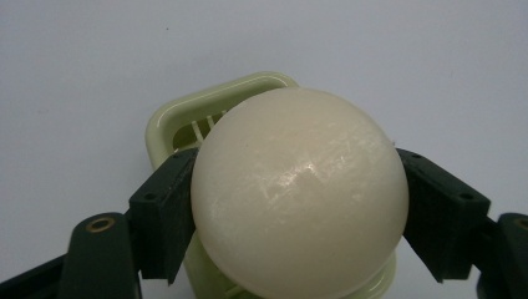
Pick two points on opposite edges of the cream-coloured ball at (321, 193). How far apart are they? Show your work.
Real span ≈ 6.1 cm
Edges: (192, 193), (406, 193)
Apparent span = 406 - 192 = 214 px
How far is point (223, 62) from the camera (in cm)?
19.0
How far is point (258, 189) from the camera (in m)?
0.069
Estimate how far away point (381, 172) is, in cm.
7.3
